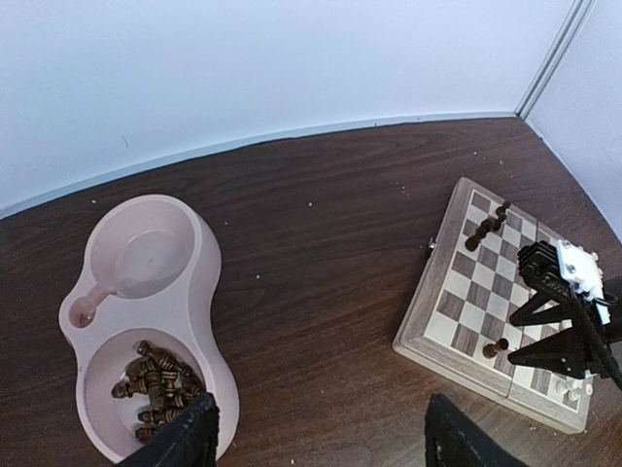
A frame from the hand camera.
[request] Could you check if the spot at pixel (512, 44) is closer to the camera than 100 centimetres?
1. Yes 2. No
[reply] 1. Yes
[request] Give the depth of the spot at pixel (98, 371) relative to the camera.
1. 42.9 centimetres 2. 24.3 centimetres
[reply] 2. 24.3 centimetres
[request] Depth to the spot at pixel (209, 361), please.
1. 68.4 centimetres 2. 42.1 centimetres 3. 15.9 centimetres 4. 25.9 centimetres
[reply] 4. 25.9 centimetres
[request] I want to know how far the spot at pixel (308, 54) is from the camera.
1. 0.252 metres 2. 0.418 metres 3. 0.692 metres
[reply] 2. 0.418 metres
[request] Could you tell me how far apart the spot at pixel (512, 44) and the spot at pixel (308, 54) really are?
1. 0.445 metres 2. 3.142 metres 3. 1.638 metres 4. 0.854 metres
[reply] 1. 0.445 metres
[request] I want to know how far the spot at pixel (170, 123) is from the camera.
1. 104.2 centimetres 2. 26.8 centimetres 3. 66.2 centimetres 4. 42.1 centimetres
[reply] 4. 42.1 centimetres
